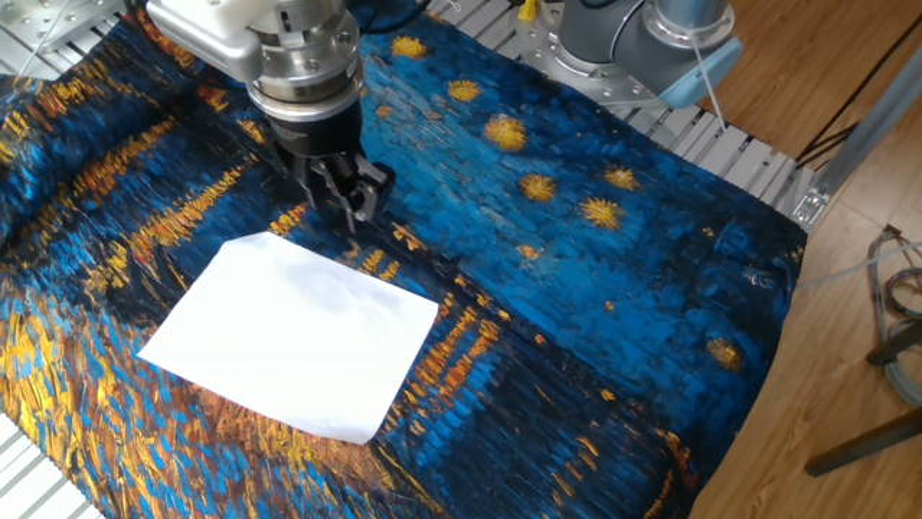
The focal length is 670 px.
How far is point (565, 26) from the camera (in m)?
0.984
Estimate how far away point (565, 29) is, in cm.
98.7
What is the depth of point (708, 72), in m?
0.846
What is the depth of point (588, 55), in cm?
98.4
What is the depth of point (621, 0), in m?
0.894
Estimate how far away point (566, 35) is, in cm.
98.8
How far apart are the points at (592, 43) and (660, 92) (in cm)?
13.0
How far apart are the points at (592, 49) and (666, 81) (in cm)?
14.0
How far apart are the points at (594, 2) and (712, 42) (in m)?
0.174
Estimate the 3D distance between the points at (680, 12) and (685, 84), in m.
0.099
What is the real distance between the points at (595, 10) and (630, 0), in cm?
4.8
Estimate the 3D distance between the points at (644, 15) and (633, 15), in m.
0.036
